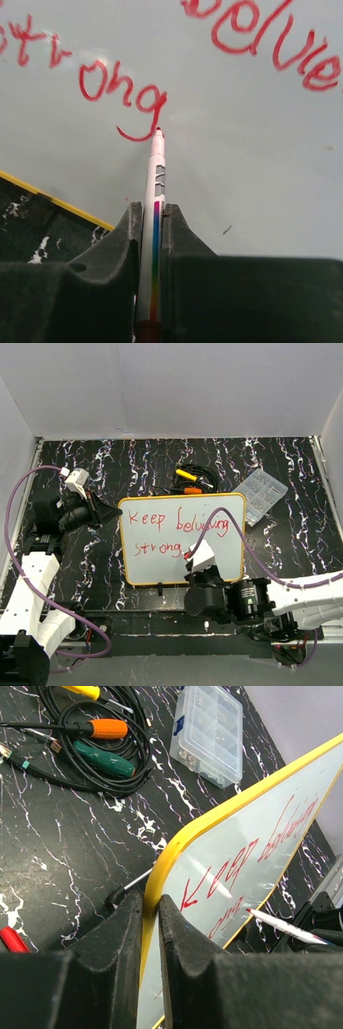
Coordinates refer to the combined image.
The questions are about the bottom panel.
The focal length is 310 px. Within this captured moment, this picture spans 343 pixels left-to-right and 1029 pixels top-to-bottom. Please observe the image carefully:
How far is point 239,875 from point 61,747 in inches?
10.75

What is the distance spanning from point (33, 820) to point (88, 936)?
28.6 cm

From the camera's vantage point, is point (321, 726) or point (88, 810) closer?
point (88, 810)

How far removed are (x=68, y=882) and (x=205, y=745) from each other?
32.5 cm

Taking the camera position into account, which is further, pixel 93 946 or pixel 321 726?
pixel 321 726

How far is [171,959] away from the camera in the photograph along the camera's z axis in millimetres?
74

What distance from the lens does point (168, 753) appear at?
515mm

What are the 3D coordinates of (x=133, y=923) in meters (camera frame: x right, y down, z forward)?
(-0.013, 0.022, 0.104)

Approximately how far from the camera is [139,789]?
1.476ft

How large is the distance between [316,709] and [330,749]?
1.800 feet

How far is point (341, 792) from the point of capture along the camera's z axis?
754 mm

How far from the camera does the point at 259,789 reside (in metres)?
0.172

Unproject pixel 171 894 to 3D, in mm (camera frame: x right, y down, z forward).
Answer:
(0, 18, 148)

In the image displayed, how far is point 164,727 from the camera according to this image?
530 millimetres

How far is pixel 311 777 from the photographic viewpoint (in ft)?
0.880

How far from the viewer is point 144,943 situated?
0.150 metres

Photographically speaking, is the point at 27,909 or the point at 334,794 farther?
the point at 334,794

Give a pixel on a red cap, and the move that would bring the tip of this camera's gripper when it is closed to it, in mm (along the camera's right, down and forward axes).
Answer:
[13, 939], offset (-139, 58, 133)
